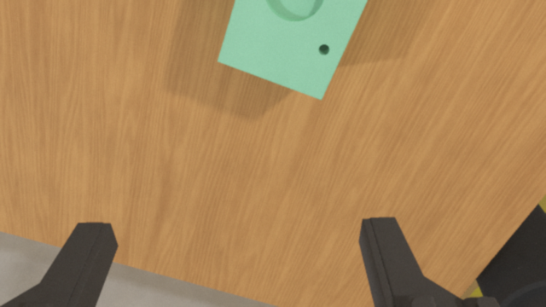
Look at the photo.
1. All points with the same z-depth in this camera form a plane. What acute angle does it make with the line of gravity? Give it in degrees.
59
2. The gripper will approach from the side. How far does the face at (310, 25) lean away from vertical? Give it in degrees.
90
